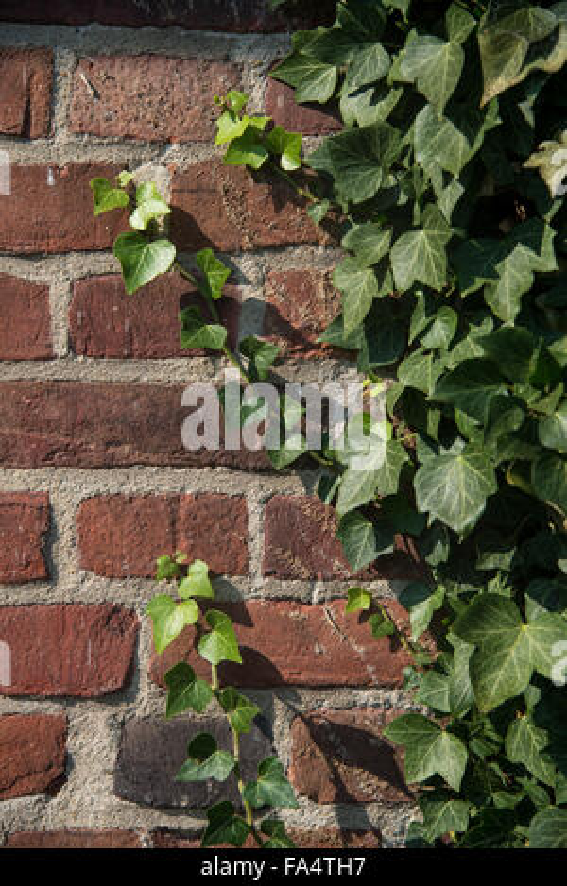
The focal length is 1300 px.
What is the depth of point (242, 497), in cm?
112.4
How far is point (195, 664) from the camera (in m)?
1.130
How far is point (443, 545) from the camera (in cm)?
109.3
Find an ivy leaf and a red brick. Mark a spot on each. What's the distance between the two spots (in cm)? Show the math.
Ivy leaf: at (422, 252), depth ≈ 104.7 cm
Red brick: at (297, 647), depth ≈ 112.4 cm
Offset in the image plane ≈ 34.4 cm
Depth offset = 112.4 − 104.7 = 7.7 cm
Total distance = √(offset in the image plane² + depth offset²) = √(34.4² + 7.7²) = 35.3 cm
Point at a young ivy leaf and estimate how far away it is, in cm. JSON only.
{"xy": [142, 259], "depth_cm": 109.1}
